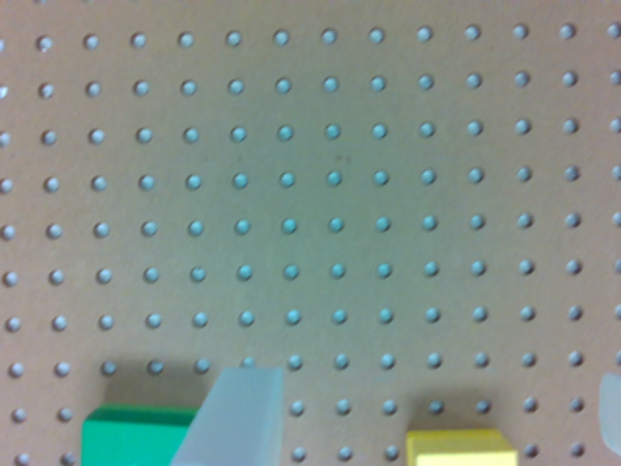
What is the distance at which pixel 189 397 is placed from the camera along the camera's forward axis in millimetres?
325

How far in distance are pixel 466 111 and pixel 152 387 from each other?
225mm

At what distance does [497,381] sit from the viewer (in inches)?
12.74

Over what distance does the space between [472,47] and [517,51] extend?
0.077ft

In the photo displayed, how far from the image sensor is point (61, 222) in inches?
12.65

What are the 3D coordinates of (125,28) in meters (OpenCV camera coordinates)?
(-0.099, -0.108, 0.317)

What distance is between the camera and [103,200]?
1.052ft

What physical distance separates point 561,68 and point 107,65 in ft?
0.788

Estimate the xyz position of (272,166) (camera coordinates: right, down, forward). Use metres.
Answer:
(-0.021, -0.035, 0.319)

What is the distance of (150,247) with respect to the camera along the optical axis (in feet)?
1.055

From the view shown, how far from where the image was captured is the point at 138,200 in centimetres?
32.0

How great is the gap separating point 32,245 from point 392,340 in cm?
20.1

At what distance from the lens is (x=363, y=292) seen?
32.2cm

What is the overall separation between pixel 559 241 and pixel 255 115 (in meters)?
0.176

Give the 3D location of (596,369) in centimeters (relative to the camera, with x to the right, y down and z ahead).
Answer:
(15.3, 7.4, 32.3)

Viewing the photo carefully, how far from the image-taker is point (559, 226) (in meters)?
0.320

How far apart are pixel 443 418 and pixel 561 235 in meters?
0.117

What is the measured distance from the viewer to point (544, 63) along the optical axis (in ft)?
1.039
